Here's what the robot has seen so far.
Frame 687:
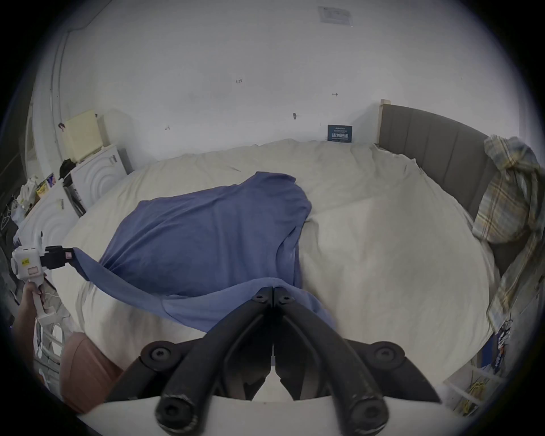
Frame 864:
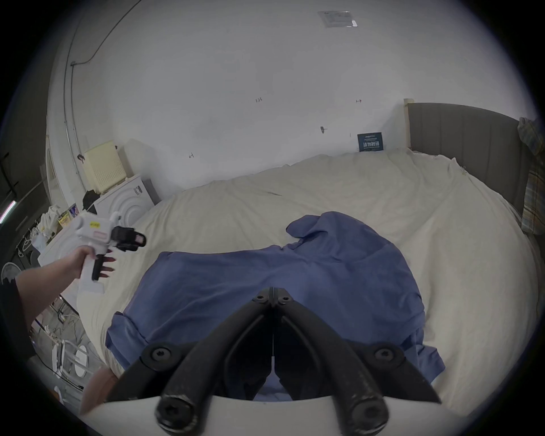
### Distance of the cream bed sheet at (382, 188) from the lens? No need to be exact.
422 mm

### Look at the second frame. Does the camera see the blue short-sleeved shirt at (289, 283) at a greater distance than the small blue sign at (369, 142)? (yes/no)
no

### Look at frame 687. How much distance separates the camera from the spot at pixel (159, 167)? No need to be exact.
905 mm

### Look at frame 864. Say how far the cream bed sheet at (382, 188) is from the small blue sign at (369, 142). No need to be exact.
645 mm

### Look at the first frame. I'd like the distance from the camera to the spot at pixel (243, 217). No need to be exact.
383 mm

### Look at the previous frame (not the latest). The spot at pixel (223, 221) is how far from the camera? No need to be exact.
388 mm

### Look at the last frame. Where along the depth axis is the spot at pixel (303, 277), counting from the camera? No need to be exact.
257 mm

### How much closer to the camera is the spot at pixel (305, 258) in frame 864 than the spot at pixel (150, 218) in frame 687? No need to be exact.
142 mm

